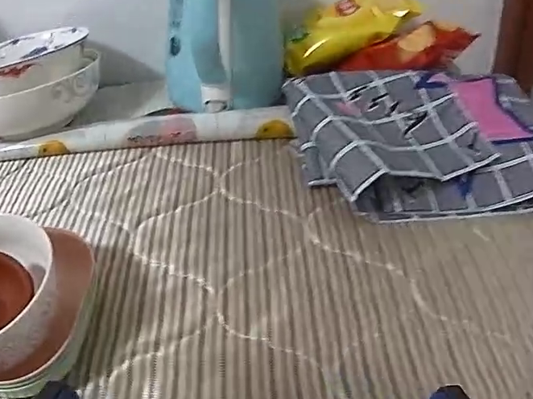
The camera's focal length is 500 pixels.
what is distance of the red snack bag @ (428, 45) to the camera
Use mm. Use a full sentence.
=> Along the camera's viewing axis, the red snack bag @ (428, 45) is 480 mm out.
